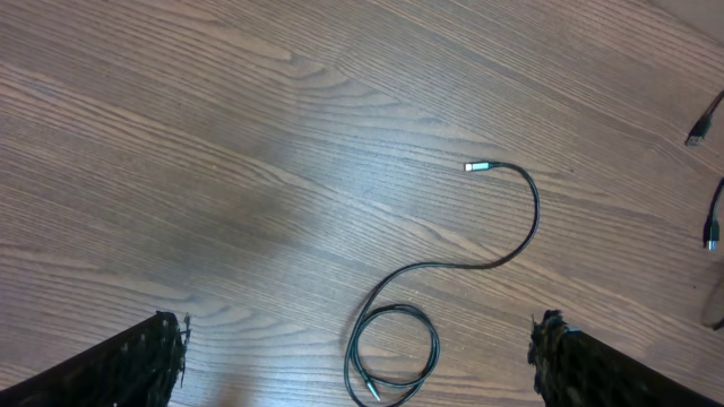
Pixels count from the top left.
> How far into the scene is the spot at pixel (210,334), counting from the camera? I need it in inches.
Around 16.0 in.
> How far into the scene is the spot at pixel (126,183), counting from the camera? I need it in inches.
Around 15.0 in.
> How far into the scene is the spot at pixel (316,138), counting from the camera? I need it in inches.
Around 16.2 in.
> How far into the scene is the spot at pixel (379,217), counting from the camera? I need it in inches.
Around 17.0 in.
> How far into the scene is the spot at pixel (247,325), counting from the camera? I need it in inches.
Around 16.2 in.
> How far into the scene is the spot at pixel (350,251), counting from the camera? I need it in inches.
Around 16.9 in.
